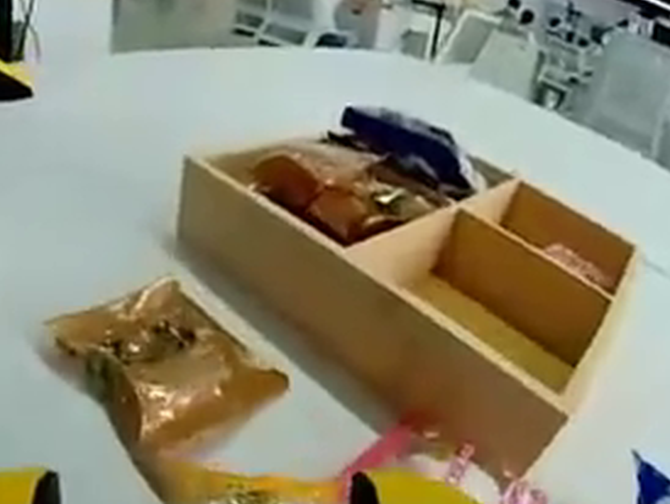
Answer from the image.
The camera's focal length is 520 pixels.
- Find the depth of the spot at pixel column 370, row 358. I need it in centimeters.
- 19.6 cm
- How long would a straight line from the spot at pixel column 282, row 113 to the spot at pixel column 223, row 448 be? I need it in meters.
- 0.398 m
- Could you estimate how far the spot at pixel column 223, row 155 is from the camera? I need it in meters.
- 0.258 m
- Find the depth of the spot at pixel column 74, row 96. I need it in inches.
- 17.0 in
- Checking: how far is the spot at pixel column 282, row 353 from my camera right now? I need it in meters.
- 0.208 m
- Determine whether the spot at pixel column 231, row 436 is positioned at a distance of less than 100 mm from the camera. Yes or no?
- no
